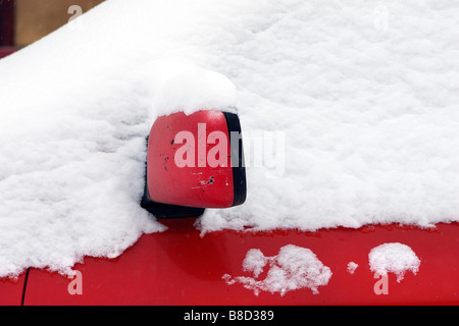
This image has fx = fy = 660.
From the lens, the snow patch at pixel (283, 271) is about 115.4 cm away.
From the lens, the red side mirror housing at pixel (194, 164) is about 99.2 cm away.
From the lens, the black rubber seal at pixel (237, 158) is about 98.9 cm away.
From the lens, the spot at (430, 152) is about 128.0 cm away.
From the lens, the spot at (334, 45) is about 136.0 cm away.
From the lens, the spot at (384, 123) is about 130.0 cm away.
